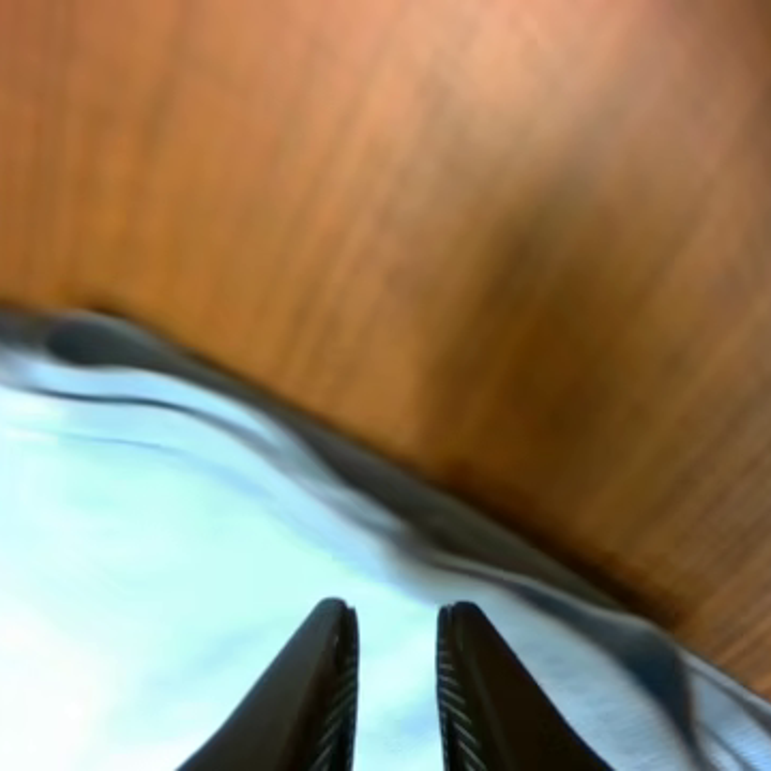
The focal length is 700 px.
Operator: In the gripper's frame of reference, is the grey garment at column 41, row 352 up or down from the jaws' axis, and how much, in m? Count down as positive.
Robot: -0.021
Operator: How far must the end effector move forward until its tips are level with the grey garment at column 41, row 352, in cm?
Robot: 5.2
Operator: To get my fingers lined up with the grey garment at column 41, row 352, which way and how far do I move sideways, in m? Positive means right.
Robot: -0.068
